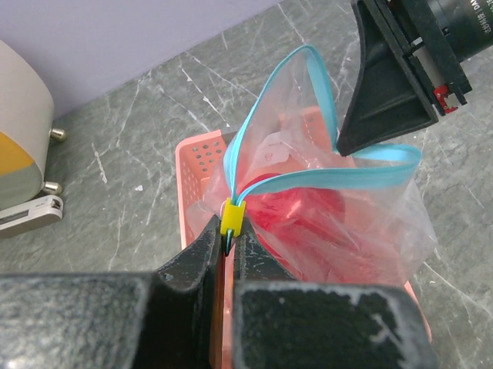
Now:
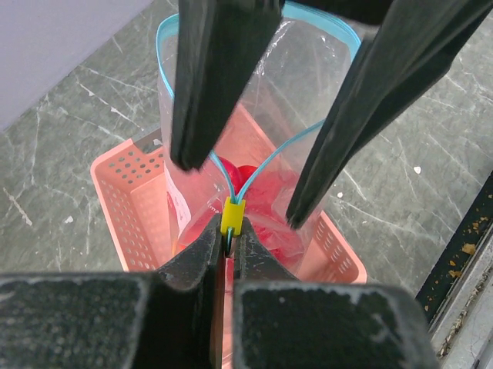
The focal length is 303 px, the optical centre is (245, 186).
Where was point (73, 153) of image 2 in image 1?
[159, 129]
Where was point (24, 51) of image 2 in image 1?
[145, 29]
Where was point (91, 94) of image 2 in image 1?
[189, 79]
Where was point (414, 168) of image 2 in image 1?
out of view
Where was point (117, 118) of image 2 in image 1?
[206, 108]
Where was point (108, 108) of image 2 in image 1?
[200, 96]
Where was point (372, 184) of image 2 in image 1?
[451, 245]
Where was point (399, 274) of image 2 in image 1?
[460, 351]
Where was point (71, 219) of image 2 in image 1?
[141, 188]
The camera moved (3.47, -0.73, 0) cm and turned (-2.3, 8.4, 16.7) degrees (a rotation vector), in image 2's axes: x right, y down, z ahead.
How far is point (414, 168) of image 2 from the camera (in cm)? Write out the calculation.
In image 1: out of view, so can't triangulate
Depth by eye ≈ 39.5 cm
